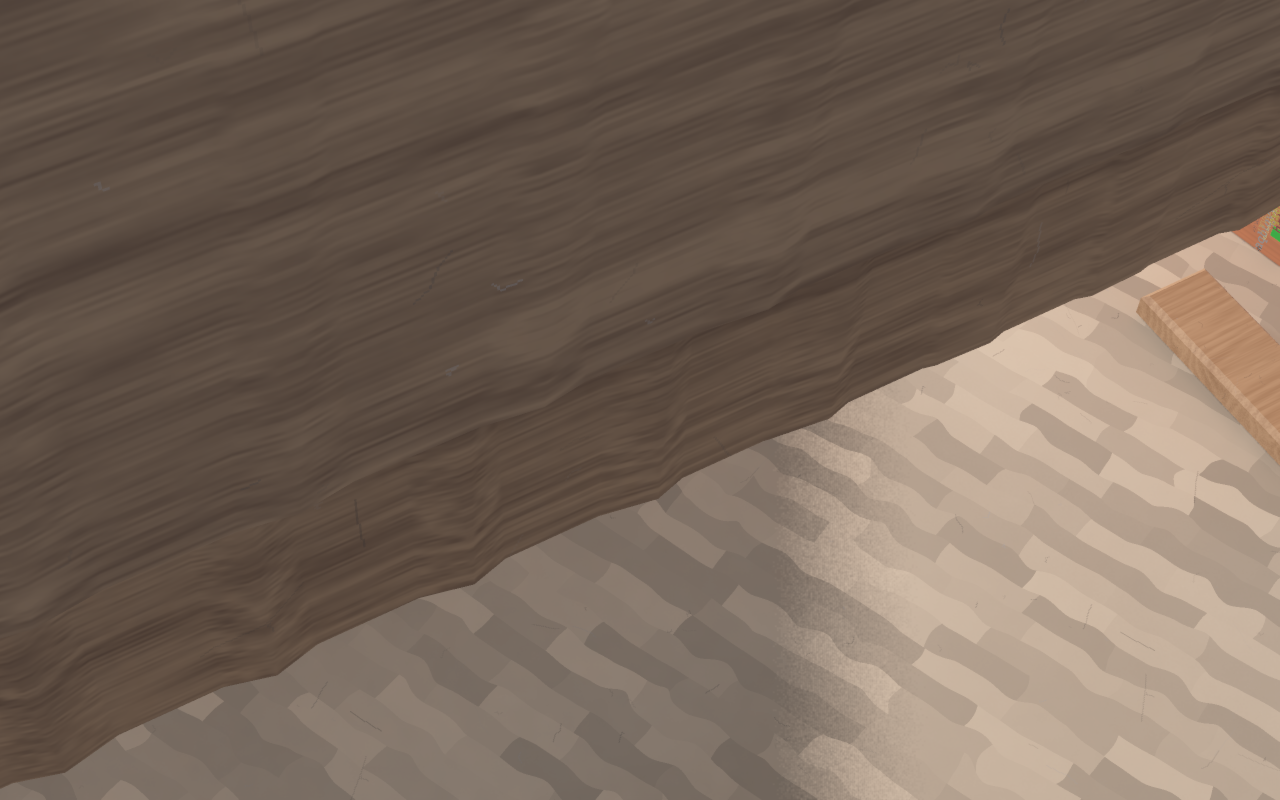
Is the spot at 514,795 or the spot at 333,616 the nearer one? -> The spot at 333,616.
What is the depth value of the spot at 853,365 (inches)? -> 22.6 inches.
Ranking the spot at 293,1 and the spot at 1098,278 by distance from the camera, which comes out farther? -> The spot at 1098,278.
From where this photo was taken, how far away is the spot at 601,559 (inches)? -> 28.0 inches.
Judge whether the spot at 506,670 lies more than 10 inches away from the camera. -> Yes.
